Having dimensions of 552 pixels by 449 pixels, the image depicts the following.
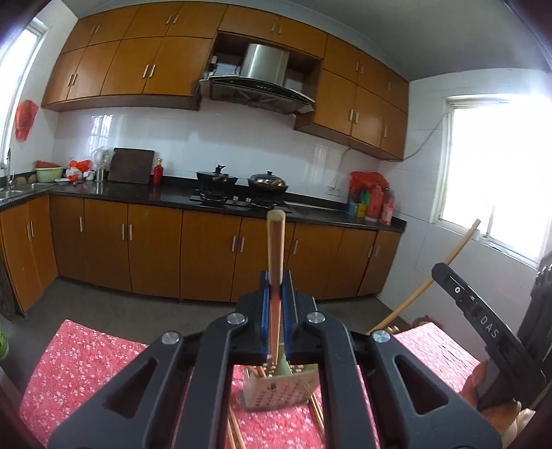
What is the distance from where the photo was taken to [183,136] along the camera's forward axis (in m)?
1.57

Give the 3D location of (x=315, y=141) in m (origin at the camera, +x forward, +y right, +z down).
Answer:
(1.924, 0.387, -0.820)

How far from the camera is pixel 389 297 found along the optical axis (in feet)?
6.10

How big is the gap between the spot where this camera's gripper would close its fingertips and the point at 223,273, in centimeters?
136.2

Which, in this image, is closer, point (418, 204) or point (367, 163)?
point (418, 204)

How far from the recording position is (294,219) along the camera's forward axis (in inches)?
56.96

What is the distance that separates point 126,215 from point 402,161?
248.0cm

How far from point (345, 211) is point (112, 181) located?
2293mm

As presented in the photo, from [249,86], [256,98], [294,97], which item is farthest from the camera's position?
[256,98]

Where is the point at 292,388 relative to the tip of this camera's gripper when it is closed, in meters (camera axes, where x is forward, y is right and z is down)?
(0.136, 0.028, 0.227)

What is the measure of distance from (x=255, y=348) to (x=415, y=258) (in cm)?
206.6

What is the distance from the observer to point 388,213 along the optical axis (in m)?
1.79

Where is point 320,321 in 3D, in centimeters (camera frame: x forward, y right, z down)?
(7.4, 1.7, 3.7)

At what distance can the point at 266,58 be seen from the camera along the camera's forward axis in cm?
129.1

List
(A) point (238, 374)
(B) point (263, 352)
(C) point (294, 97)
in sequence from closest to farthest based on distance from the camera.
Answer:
(B) point (263, 352) < (A) point (238, 374) < (C) point (294, 97)

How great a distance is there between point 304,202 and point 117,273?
1746 mm

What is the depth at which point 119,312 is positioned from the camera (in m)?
1.06

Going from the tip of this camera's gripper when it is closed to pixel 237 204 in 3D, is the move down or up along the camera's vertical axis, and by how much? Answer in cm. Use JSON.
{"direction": "up", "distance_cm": 17.4}

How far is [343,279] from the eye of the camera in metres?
1.75

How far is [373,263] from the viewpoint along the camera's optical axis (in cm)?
179.7

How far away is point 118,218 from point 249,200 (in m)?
0.94

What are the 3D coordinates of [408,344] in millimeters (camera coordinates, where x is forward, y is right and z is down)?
(502, 429, 383)

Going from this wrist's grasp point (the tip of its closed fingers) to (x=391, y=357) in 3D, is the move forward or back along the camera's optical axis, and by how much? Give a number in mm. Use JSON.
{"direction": "back", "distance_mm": 78}

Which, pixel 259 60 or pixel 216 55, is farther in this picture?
pixel 216 55

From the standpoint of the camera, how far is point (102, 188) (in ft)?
3.77

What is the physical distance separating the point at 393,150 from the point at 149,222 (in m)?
2.19

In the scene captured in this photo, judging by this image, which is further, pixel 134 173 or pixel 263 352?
pixel 134 173
